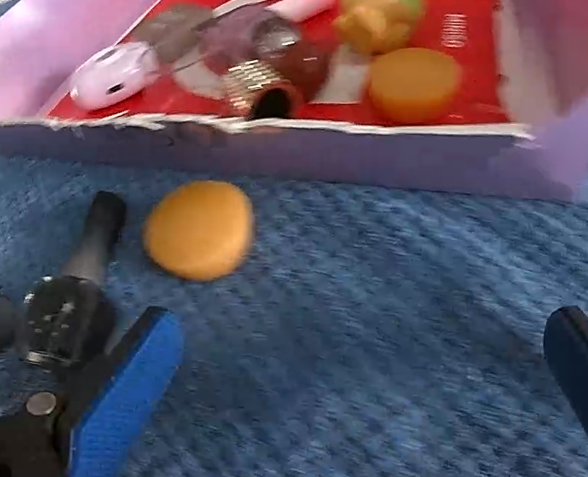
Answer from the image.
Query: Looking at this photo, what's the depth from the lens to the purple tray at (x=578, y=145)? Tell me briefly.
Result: Looks like 0.112 metres.
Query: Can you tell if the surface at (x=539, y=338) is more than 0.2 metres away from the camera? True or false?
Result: false
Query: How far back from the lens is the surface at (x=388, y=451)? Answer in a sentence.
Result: It's roughly 0.108 metres from the lens.
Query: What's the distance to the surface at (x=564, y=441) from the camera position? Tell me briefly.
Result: 0.095 metres.
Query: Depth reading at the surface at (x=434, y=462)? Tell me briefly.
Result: Approximately 0.103 metres.
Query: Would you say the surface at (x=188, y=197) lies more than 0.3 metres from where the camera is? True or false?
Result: false
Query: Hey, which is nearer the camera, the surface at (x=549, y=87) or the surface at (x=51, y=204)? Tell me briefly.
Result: the surface at (x=549, y=87)
